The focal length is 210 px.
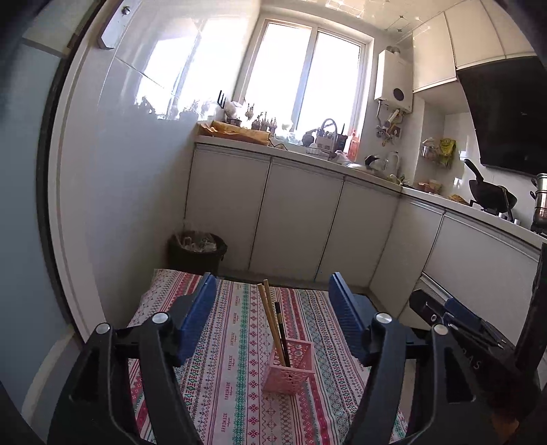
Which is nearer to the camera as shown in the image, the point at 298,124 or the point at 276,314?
the point at 276,314

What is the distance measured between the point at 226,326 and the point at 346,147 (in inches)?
62.73

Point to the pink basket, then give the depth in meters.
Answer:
(294, 364), 0.348 meters

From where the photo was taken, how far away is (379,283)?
3.893ft

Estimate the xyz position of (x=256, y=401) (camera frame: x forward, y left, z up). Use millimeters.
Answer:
(290, 32, -328)

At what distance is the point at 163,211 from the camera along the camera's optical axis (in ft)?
2.58

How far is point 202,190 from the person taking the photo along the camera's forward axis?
1.05m

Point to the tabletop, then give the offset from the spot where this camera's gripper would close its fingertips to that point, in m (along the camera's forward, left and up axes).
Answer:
[226,377], offset (0.198, 0.093, -0.266)

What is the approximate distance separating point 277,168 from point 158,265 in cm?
72.9

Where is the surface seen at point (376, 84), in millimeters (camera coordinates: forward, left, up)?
(1364, -887, 1207)

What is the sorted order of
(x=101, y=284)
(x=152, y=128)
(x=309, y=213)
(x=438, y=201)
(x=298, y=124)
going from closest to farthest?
1. (x=101, y=284)
2. (x=152, y=128)
3. (x=438, y=201)
4. (x=309, y=213)
5. (x=298, y=124)

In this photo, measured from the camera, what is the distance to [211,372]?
1.080 feet

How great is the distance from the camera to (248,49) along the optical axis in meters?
1.37

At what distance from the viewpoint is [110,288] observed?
0.45m

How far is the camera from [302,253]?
3.892 ft

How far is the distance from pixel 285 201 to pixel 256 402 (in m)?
0.93

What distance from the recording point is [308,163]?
41.02 inches

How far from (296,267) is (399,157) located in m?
1.25

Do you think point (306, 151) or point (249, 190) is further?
point (306, 151)
